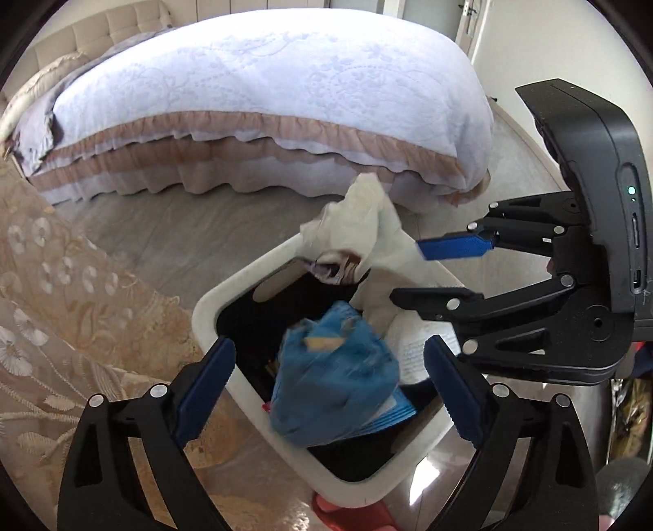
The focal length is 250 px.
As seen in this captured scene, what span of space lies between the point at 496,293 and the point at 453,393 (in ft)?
2.06

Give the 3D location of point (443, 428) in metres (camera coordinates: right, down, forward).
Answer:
(0.084, 0.114, 0.145)

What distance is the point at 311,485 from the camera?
4.79 inches

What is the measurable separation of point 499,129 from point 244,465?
2.17 meters

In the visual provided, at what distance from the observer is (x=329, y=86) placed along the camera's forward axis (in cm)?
34.9

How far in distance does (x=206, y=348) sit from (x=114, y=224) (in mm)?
782

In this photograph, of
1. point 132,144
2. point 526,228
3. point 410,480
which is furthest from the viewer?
point 132,144

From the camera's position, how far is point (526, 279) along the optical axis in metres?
0.59

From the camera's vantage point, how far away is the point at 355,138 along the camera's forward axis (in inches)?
16.05

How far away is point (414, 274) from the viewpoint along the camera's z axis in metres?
0.16

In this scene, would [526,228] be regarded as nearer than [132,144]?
Yes

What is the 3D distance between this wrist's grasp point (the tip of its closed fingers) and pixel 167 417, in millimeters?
89

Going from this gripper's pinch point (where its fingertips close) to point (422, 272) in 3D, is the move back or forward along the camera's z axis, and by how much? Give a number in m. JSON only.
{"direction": "forward", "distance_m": 0.032}

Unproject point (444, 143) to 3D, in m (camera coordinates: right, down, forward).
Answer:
(0.212, -0.238, 0.378)

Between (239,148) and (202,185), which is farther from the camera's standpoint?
(202,185)

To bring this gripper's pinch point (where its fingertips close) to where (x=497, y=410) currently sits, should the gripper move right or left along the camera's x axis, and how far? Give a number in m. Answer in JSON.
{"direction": "right", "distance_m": 0.052}

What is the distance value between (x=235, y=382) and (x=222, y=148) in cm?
53.6

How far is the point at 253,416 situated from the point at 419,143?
463mm

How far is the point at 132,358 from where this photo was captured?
0.20 metres

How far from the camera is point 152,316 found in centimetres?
24.9

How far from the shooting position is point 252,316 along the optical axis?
0.24 meters

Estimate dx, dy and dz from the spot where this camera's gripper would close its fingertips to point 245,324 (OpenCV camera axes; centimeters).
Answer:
(-8.4, 1.7, 11.5)

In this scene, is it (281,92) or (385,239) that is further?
(281,92)

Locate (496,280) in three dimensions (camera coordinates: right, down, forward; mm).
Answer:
(460, 17, 578)

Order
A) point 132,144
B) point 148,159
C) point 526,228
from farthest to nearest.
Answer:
point 148,159 → point 132,144 → point 526,228

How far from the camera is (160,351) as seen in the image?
25.2cm

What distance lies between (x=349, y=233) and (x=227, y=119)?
1.505ft
